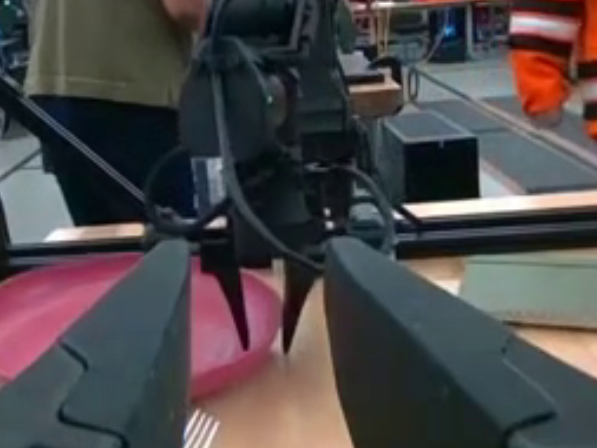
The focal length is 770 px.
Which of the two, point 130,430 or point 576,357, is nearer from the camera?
point 130,430

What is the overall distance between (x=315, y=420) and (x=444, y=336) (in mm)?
436

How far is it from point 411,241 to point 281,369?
0.854 feet

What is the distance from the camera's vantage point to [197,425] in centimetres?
49.7

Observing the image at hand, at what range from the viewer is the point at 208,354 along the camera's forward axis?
1.923 ft

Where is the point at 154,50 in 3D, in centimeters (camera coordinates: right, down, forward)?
(-25.4, -30.6, 130.5)

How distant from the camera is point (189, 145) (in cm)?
49.9

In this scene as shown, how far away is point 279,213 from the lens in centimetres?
50.3

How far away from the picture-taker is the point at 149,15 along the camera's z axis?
4.231 feet

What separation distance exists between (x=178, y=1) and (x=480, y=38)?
15.623 ft

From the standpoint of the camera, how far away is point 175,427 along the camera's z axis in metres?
0.084

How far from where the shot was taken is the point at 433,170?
2548 mm

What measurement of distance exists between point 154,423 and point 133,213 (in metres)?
0.736

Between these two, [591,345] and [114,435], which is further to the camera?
[591,345]

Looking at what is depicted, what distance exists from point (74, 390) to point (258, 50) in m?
0.473

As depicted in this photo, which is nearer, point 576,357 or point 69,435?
point 69,435

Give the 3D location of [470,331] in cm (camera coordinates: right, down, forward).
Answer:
(1.7, 1.0, 8.0)

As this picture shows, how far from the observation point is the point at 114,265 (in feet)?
2.467

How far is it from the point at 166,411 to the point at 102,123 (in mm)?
1313

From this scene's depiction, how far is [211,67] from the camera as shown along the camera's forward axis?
0.478 metres

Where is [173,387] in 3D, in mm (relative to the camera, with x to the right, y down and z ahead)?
(-13, 17, 79)
